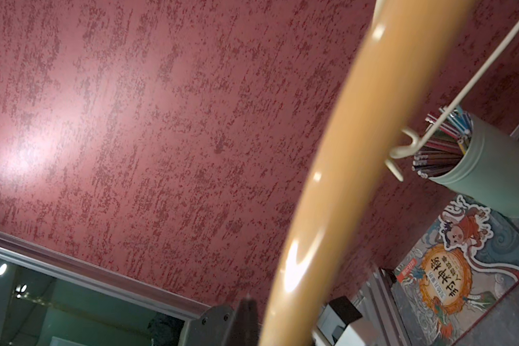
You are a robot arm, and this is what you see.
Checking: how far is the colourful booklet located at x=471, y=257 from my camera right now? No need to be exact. 22 in
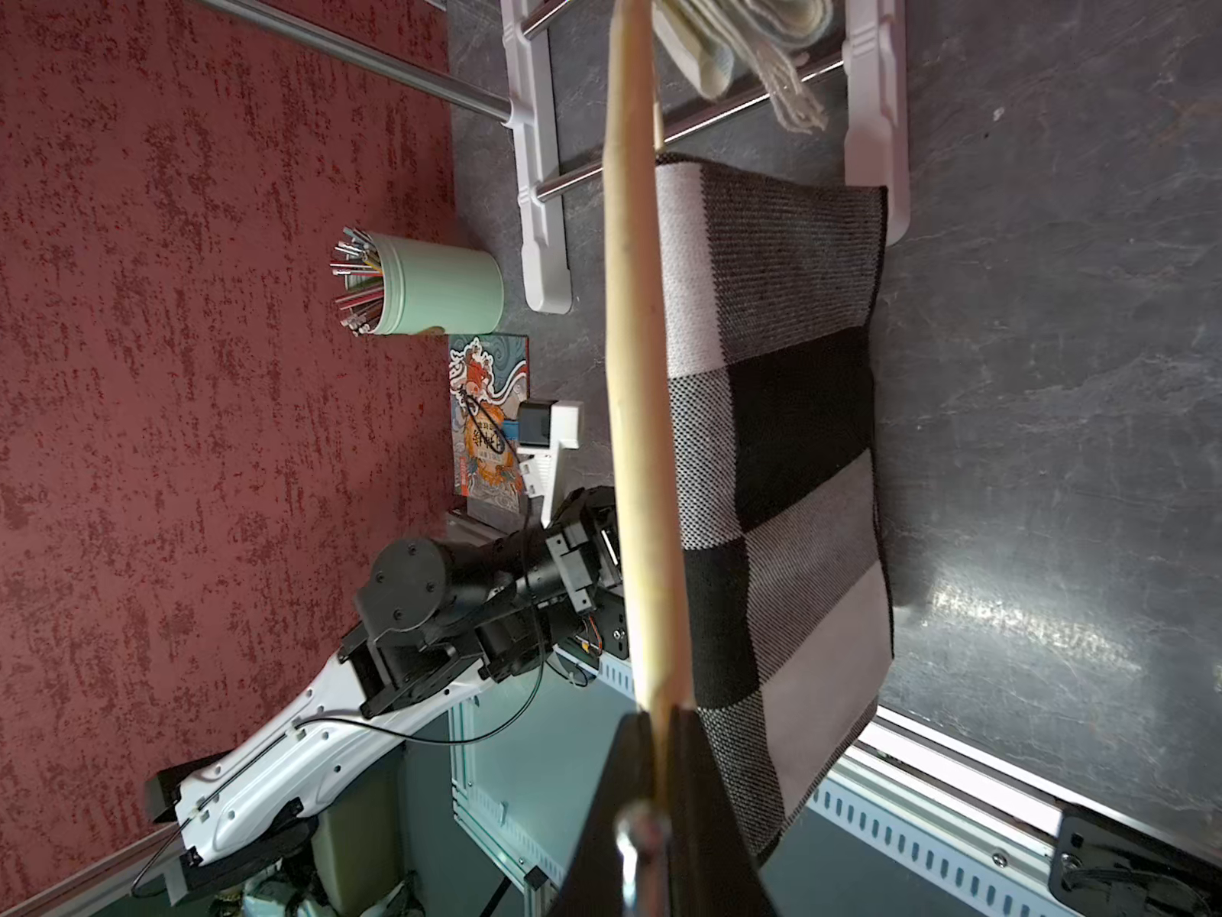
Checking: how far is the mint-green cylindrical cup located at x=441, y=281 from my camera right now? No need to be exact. 24 in
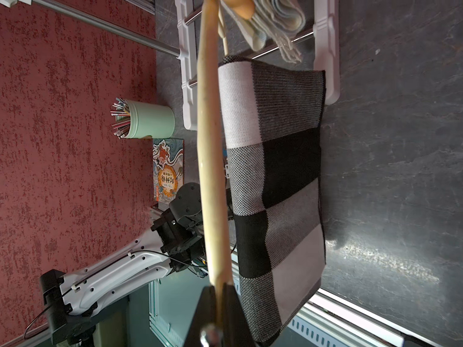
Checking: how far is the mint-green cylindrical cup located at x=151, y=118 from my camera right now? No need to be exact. 25 in
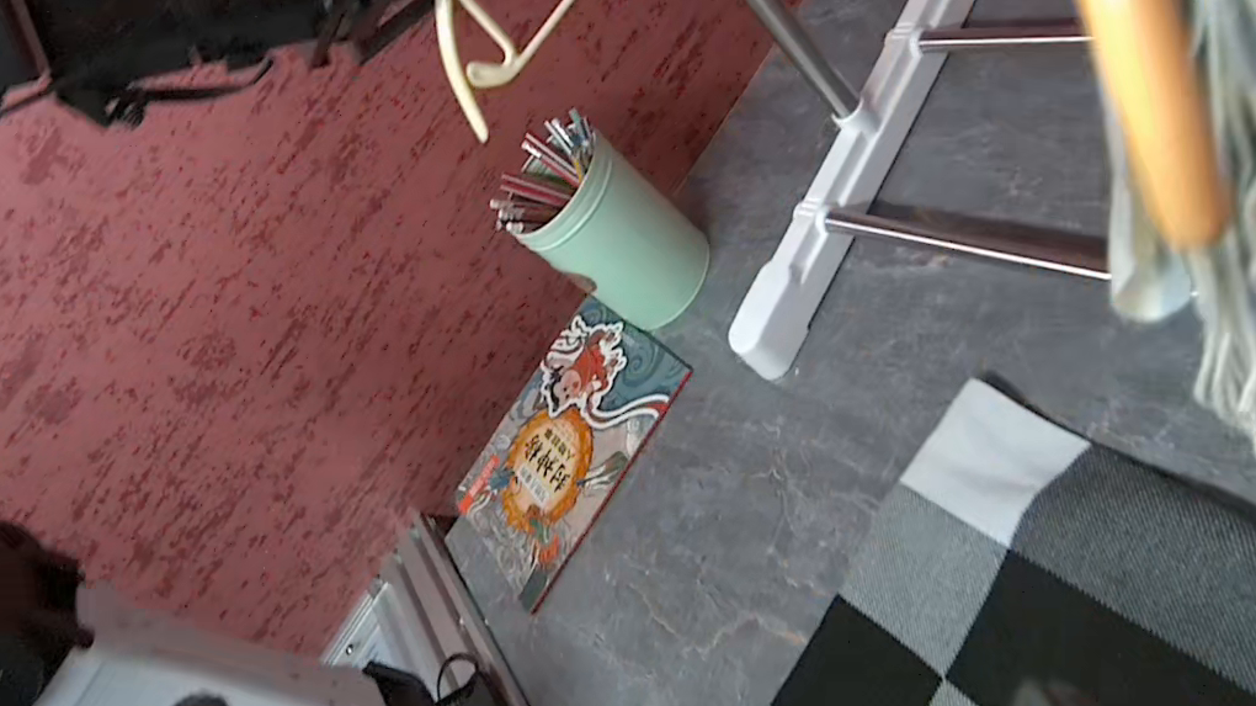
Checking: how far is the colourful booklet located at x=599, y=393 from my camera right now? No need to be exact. 30 in
